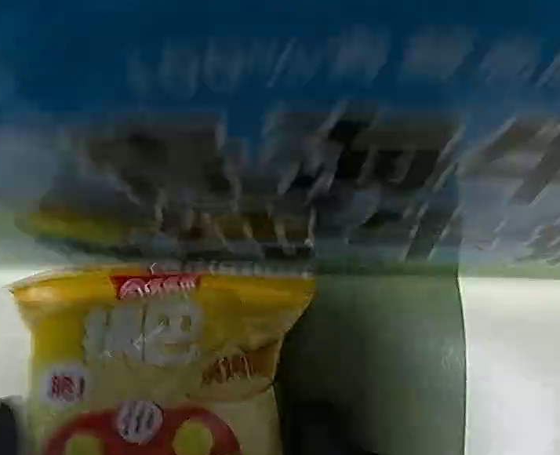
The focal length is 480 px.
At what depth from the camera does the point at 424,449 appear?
0.096 metres

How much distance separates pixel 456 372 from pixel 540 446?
0.095 feet

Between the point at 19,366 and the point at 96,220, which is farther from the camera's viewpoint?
the point at 19,366

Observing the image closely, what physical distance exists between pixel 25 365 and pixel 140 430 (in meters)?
0.046

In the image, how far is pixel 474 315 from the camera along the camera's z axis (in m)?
0.106

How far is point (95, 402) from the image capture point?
8.7 centimetres

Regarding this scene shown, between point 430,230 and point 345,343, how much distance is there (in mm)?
33

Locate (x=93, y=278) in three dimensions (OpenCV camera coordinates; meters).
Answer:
(-0.040, 0.011, 0.099)

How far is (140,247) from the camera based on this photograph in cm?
10.3

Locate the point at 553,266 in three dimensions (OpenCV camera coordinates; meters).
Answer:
(0.067, 0.007, 0.103)

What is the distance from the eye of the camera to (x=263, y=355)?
98 millimetres

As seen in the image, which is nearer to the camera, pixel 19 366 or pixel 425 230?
pixel 425 230

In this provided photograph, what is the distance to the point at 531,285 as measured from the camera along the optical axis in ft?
0.346

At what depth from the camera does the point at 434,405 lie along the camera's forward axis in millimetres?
99

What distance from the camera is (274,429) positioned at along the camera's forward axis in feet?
0.313

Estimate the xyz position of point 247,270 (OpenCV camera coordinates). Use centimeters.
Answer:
(-0.8, 1.0, 11.4)

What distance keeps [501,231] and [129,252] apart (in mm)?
81

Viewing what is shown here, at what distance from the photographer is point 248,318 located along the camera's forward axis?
10.0cm

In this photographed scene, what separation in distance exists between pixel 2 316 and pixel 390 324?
0.330 feet
